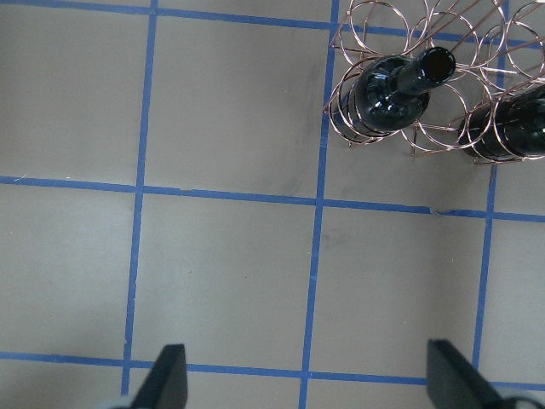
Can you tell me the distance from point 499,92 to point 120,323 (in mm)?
603

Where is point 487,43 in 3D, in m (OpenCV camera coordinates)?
(0.286, -0.216, 0.535)

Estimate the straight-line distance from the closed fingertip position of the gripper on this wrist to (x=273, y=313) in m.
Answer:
0.390

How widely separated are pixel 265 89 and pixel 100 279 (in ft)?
1.114

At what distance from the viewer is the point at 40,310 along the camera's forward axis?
0.530m

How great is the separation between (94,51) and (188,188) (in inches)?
8.67

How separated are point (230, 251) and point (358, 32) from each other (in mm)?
343

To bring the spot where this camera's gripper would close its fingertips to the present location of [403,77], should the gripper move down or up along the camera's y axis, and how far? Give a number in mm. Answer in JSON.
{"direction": "up", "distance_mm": 161}

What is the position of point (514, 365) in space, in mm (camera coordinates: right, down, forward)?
(333, 230, 548)

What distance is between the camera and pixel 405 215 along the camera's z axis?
53.9 cm

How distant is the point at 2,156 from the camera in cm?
52.3

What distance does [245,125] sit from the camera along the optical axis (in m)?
0.530

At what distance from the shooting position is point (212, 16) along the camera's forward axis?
525 millimetres

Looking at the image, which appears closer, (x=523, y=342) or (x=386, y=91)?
(x=386, y=91)

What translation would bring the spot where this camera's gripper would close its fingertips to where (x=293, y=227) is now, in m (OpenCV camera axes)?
(0.011, -0.026, 0.376)

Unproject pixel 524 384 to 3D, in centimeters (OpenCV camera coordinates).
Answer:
(34.8, 25.7, 54.9)

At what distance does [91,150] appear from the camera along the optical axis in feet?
1.725

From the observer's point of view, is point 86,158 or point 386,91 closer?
point 386,91

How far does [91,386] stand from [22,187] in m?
0.285

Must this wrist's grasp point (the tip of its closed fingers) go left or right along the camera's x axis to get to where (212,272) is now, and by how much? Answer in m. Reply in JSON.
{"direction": "left", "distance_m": 0.099}

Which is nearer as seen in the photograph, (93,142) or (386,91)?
(386,91)

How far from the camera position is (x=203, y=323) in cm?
53.6

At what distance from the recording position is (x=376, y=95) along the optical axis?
0.363m

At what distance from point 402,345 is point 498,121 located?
0.316m

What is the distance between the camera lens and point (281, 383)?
0.541m
